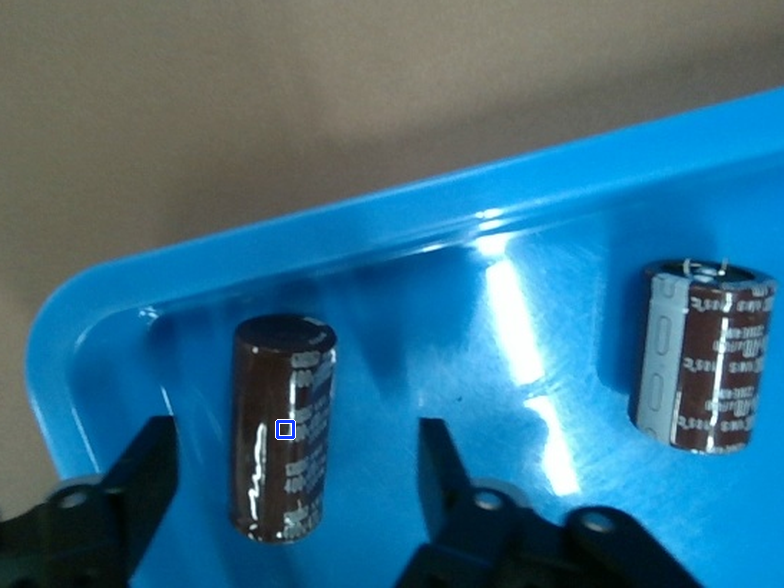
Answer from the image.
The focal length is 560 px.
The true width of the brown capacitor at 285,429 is 3 centimetres.
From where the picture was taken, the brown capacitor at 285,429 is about 15 centimetres away.
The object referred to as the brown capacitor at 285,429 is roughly 7 centimetres long.
